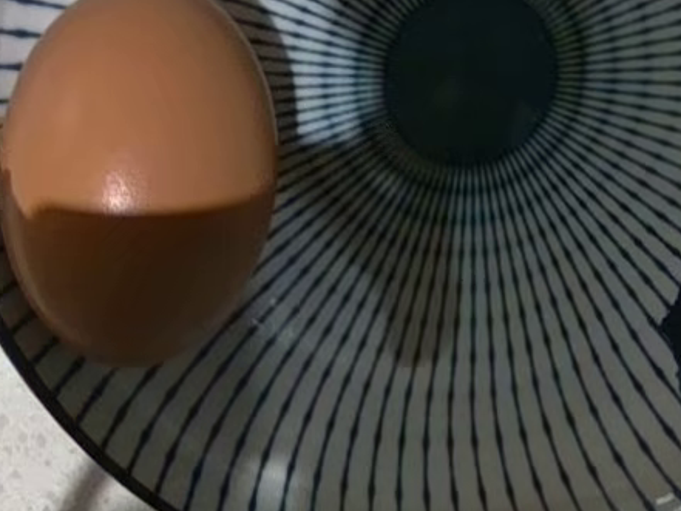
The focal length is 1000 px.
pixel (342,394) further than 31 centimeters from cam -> no
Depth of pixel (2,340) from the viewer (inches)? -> 6.1 inches
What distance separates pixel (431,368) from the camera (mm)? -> 188 millimeters
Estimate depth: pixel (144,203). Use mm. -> 142 millimeters
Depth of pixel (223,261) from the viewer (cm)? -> 15.0 centimeters
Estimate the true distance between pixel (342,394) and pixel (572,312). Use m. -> 0.045 meters
